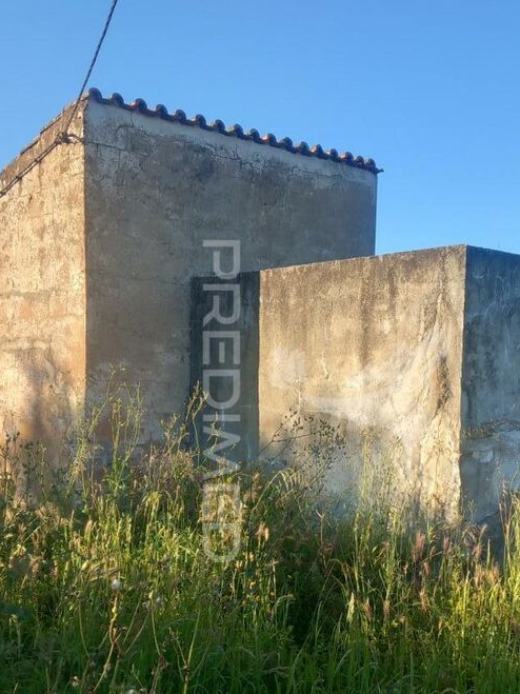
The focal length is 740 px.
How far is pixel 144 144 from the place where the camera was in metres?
6.85

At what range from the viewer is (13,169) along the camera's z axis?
24.6 feet

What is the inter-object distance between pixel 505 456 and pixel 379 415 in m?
0.90

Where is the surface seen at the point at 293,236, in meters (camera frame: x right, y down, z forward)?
(0.35, -1.15, 7.87)

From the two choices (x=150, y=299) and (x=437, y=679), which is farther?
(x=150, y=299)

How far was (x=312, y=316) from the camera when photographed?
5.82 metres

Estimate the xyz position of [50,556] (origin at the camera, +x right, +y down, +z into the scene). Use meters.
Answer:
(-1.02, 1.02, 3.57)

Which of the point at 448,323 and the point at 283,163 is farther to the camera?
the point at 283,163

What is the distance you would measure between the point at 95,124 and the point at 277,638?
4.93 meters

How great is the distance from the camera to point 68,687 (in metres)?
2.47

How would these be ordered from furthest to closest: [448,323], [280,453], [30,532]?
[280,453] > [448,323] > [30,532]

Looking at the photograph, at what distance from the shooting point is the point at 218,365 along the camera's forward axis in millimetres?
6757

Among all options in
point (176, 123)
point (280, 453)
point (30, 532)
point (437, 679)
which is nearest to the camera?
point (437, 679)

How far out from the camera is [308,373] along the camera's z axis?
5806 mm

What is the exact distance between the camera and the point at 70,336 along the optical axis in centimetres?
660

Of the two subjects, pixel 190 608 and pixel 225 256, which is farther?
pixel 225 256

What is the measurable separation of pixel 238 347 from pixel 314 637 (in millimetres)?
3516

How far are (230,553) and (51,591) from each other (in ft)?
2.96

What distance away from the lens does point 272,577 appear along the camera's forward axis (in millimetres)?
3463

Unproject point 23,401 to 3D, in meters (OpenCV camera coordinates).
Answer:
(-2.31, 0.54, 7.31)

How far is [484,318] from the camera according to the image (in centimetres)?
489

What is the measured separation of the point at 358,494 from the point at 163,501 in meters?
1.39

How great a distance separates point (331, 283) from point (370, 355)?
0.69 metres
